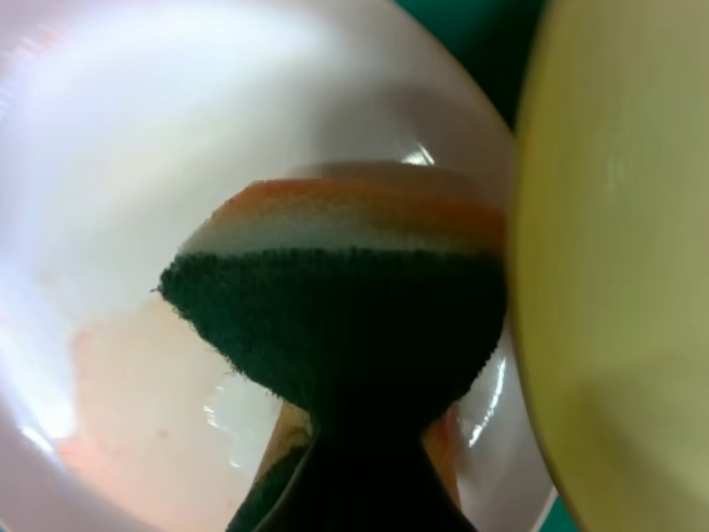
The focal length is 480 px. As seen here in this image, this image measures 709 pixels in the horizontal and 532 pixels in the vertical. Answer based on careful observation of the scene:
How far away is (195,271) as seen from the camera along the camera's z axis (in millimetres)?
72

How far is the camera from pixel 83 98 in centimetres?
12.0

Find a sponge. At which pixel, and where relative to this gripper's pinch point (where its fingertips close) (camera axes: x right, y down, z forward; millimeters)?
(340, 303), offset (-4, -29, -26)

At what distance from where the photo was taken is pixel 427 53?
0.093 m

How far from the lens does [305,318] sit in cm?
7.0

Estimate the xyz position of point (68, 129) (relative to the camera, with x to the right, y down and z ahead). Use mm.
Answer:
(-74, -35, 125)

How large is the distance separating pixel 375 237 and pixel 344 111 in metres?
0.041

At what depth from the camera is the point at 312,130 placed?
0.105m

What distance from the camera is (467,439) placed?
115 millimetres

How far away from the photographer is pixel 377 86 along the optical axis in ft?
0.318

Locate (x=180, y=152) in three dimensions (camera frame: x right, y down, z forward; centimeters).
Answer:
(-4.2, -2.8, 11.8)

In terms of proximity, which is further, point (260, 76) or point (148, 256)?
point (148, 256)

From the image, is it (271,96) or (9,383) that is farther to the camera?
(9,383)

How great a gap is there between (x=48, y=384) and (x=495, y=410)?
139 mm

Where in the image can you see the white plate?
(118,222)

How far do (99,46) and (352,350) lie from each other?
0.099 meters

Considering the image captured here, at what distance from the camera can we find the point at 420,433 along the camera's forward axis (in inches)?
2.84

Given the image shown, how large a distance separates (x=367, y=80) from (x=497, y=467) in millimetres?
94

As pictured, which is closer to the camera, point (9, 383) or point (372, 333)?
point (372, 333)
